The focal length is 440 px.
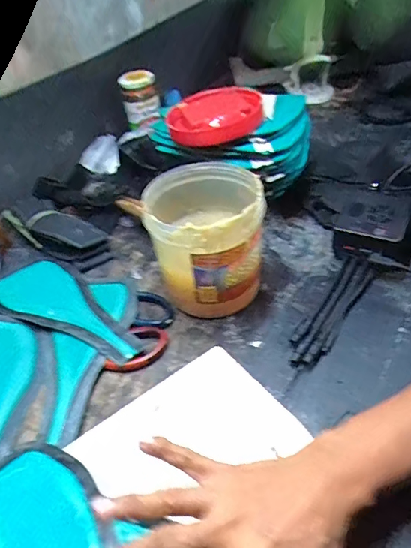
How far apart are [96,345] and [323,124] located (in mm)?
541

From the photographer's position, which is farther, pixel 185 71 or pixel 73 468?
pixel 185 71

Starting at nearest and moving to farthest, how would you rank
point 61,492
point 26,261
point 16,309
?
point 61,492
point 16,309
point 26,261

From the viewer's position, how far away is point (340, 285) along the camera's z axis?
50.3 centimetres

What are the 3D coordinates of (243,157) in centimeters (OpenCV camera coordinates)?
(4.5, -13.8, 52.0)

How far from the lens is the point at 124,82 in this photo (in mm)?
723

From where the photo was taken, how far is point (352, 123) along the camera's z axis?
747mm

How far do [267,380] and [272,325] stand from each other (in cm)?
6.9

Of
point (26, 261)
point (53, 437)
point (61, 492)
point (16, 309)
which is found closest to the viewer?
point (61, 492)

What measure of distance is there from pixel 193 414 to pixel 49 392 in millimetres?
157

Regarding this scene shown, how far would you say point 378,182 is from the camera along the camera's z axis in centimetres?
59.7

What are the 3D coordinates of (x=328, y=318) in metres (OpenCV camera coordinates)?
(0.131, 0.047, 0.468)

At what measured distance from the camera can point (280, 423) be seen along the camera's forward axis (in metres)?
0.367

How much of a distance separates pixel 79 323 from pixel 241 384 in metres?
0.190

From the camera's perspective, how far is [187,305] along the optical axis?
0.487 metres

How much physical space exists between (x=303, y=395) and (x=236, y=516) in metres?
0.155

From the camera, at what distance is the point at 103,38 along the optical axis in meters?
0.738

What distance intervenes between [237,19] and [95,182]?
606 mm

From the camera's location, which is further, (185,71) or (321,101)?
(185,71)

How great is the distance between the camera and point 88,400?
0.420 meters

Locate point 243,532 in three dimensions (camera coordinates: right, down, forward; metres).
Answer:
(0.023, 0.156, 0.265)

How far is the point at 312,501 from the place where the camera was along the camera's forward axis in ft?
0.914

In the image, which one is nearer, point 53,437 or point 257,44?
point 53,437
